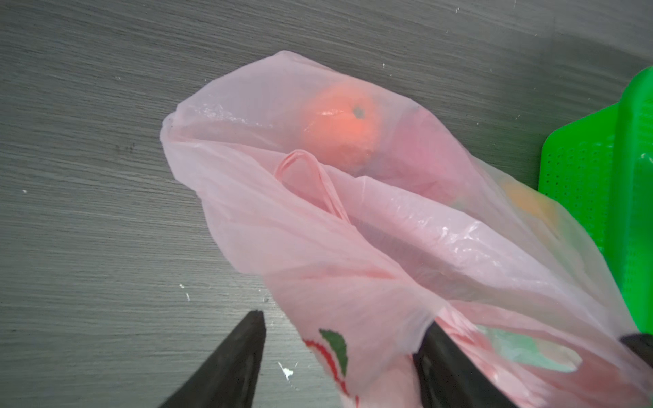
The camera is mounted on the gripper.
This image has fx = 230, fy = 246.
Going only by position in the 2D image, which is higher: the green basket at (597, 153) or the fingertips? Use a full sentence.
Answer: The green basket at (597, 153) is higher in the 2D image.
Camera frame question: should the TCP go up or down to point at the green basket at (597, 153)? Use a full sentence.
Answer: In this camera frame, the fingers aim at the green basket once they move up.
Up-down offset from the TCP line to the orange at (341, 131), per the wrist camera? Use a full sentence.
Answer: From the hand camera's perspective, the orange at (341, 131) is offset from the gripper centerline by 38 mm up.
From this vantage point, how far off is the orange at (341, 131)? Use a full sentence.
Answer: In camera coordinates, the orange at (341, 131) has a depth of 233 mm.
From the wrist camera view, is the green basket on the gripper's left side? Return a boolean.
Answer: False
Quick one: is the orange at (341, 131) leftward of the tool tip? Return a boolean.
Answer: False
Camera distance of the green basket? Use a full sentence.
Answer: The distance from the camera to the green basket is 215 mm.
